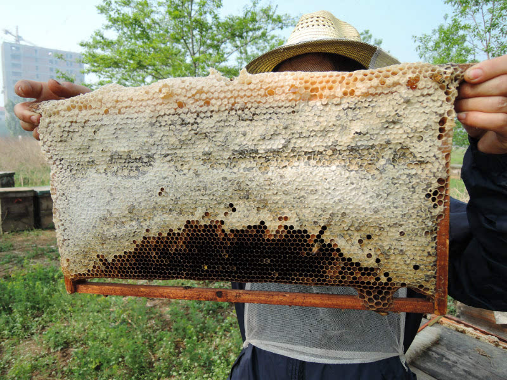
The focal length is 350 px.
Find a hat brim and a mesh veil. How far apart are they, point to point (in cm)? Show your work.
Hat brim: pixel (319, 47), depth ≈ 78.4 cm
Mesh veil: pixel (326, 323), depth ≈ 74.5 cm
Difference across the image ≈ 60.5 cm
Depth difference = 78.4 - 74.5 = 3.9 cm
Total distance = √(difference across the image² + depth difference²) = √(60.5² + 3.9²) = 60.6 cm
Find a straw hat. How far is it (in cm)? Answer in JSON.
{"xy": [323, 41], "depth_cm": 74.8}
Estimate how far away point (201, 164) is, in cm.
61.7
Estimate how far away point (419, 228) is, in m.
0.561
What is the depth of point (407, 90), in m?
0.545
